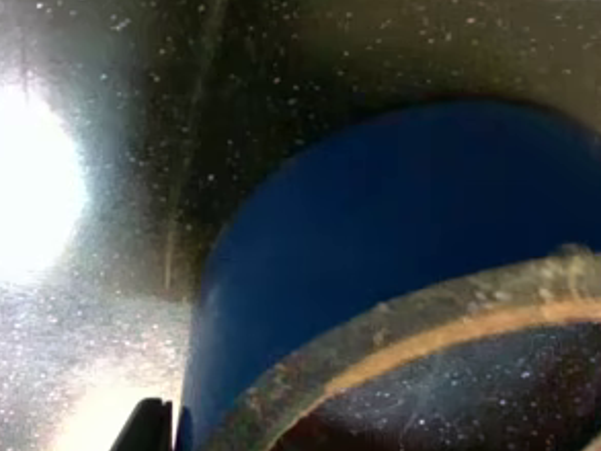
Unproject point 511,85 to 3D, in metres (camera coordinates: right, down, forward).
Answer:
(0.032, -0.022, 0.109)

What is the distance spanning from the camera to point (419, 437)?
0.124m

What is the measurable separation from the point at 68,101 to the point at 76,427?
0.065 m

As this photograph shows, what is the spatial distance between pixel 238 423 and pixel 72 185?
0.058 meters

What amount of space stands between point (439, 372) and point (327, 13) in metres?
0.063

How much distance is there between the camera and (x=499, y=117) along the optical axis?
0.313 ft

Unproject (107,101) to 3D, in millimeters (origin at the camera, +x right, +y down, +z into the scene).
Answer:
(-30, -20, 102)

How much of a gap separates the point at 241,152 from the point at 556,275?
0.196 ft

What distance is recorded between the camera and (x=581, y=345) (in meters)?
0.118

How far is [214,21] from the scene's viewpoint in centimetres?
9.9

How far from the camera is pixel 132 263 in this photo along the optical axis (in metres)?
0.114

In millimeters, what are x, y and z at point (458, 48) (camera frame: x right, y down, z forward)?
(23, -27, 105)

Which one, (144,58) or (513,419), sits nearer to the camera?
(144,58)

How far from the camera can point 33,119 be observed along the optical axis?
0.335ft

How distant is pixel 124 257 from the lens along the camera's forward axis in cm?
11.4

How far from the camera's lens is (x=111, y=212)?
11.0cm

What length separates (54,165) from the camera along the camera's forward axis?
10.6 centimetres

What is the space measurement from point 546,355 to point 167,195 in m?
0.068

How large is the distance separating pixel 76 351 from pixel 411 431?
0.062m

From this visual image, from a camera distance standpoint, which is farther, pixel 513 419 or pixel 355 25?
pixel 513 419
